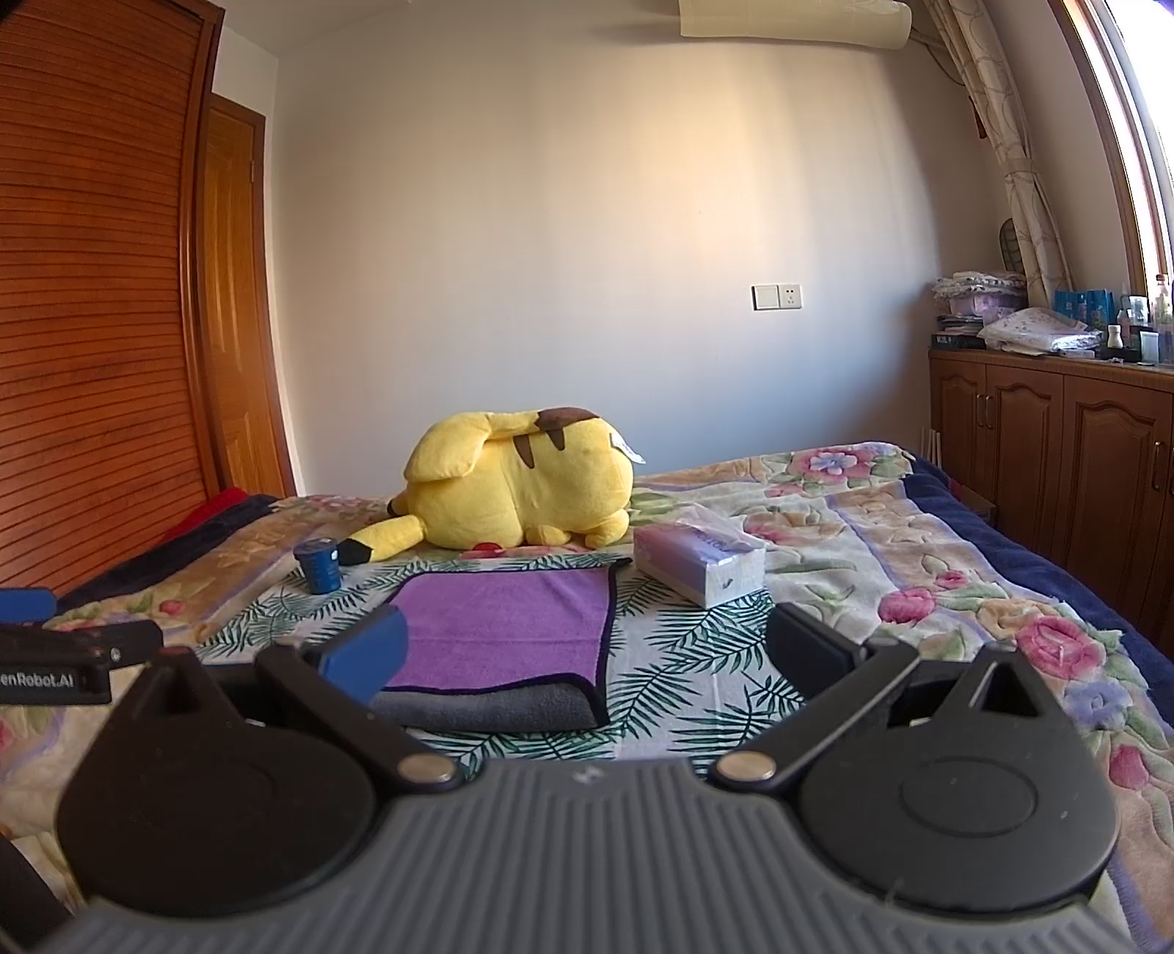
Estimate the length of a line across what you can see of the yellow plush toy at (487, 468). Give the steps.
Physical size: about 21.9 cm
Endpoints: (484, 412), (493, 543)
Size in pixels = sqrt((493 - 484)^2 + (543 - 412)^2) = 131 px
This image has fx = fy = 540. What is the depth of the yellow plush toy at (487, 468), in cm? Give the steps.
Depth = focal length * physical size / size in pixels = 540 * 21.9 / 131 = 90.3 cm
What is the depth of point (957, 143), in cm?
143.4
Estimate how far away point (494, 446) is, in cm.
88.9
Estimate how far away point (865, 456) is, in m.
1.040
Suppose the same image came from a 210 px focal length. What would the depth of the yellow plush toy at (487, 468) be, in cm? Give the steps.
Depth = focal length * physical size / size in pixels = 210 * 21.9 / 131 = 35.1 cm
